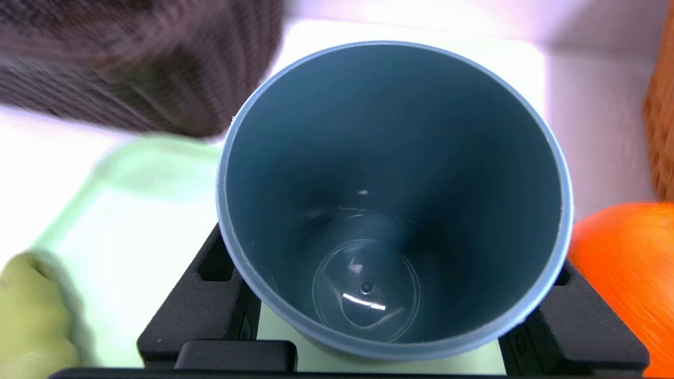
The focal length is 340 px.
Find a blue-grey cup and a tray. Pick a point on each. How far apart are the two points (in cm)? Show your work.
Blue-grey cup: at (396, 203), depth ≈ 14.5 cm
Tray: at (120, 242), depth ≈ 19.9 cm
Difference across the image ≈ 15.5 cm
Depth difference = 19.9 − 14.5 = 5.4 cm
Straight-line distance = √(difference across the image² + depth difference²) = √(15.5² + 5.4²) = 16.4 cm
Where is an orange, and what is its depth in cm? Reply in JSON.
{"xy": [621, 251], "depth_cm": 10.8}
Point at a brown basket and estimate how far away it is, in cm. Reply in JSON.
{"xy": [134, 65], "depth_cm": 13.9}
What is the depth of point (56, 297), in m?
0.166
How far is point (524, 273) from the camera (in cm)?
7.0
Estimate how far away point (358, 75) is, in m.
0.094
